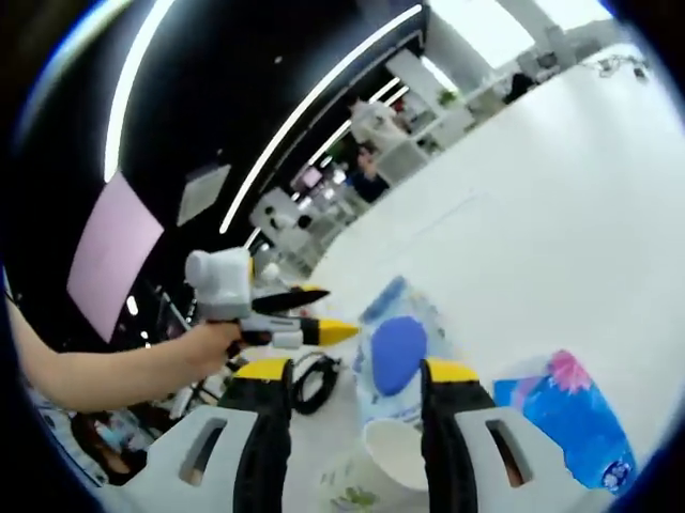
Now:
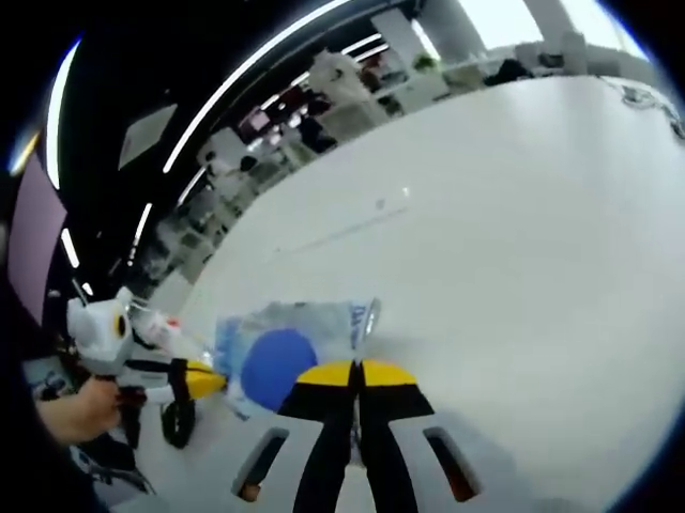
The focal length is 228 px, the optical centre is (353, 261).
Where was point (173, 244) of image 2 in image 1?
hidden
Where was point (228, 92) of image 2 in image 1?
[273, 153]
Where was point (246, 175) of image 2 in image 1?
[306, 231]
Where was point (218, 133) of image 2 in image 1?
[269, 193]
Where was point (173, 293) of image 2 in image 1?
hidden
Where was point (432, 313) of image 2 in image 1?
[518, 219]
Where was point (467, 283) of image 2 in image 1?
[529, 203]
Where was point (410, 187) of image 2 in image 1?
[480, 182]
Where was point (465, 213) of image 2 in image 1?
[516, 180]
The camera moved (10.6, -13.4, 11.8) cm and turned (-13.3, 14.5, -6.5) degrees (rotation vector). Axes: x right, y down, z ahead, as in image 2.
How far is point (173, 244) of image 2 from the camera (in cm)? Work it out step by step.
In image 1: hidden, so can't triangulate
Depth: about 388.0 cm
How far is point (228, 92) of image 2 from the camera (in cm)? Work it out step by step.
In image 1: (273, 153)
Lens distortion: too large to triangulate
Depth: about 332.6 cm
